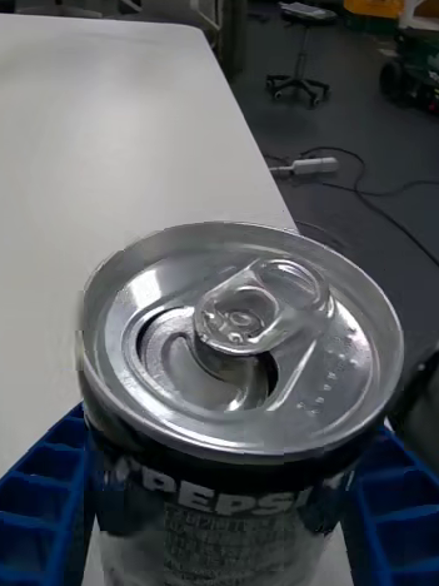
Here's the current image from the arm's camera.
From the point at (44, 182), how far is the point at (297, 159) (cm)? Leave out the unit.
214.2

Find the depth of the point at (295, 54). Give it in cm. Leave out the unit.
386.9

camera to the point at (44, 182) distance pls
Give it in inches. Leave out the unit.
12.2

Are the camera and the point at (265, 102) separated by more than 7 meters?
no

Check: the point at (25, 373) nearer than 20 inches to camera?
yes

